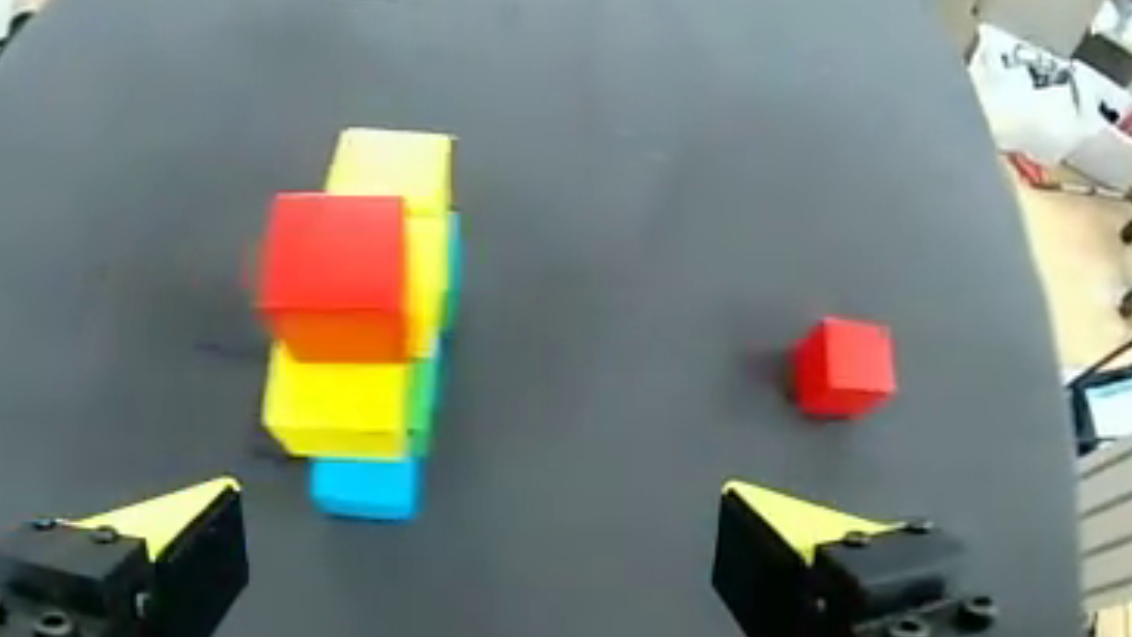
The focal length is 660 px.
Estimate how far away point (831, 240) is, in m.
0.29
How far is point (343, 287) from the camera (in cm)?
13.4
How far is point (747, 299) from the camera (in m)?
0.27
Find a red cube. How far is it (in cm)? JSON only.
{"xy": [334, 253], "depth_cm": 13.9}
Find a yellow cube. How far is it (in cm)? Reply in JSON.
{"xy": [318, 408], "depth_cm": 14.9}
